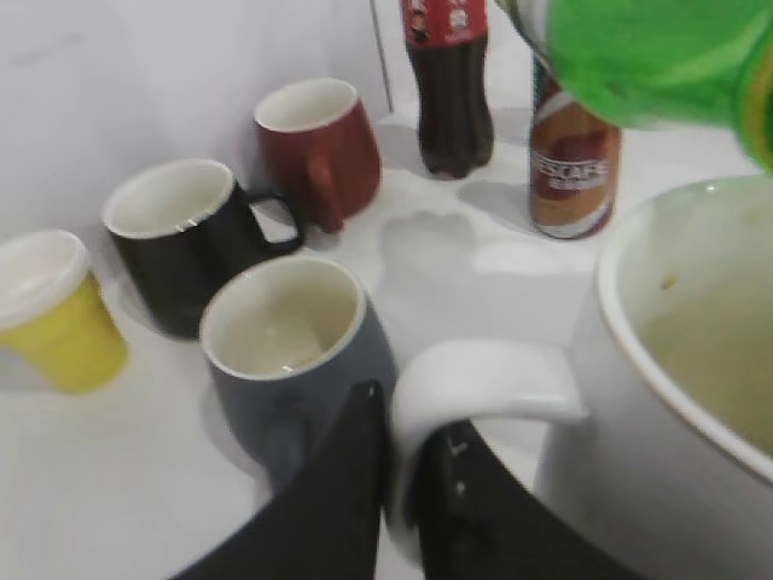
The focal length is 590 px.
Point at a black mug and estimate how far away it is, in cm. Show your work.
Position in the image: (182, 236)
Opposite edges: (133, 283), (242, 189)
Span in the image = sqrt((242 - 133)^2 + (283 - 189)^2) = 144 px
Actual span: about 8.9 cm
Distance from the camera = focal length * actual span / span in the image = 590 * 8.9 / 144 = 36.5 cm
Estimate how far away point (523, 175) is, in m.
0.468
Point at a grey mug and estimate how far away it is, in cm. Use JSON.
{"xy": [290, 352], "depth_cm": 33.4}
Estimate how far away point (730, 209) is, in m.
0.107
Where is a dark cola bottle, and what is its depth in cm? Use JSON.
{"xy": [449, 83], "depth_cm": 42.7}
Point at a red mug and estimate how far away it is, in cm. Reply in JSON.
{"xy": [320, 145], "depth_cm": 41.0}
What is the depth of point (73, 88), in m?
0.389
